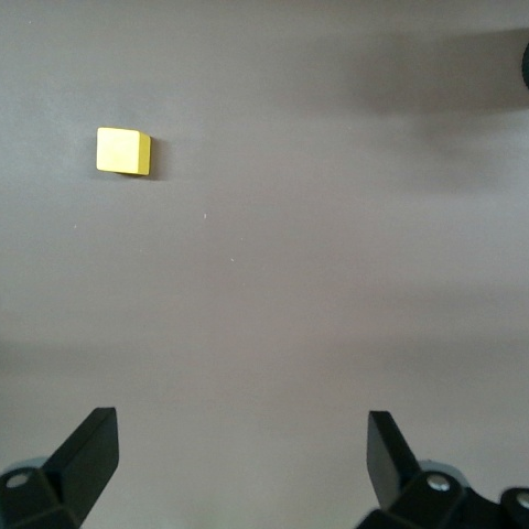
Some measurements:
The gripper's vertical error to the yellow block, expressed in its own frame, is 6.2 in up.
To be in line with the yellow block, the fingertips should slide 6.5 in left.
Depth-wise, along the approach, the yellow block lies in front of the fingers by 14.0 in.
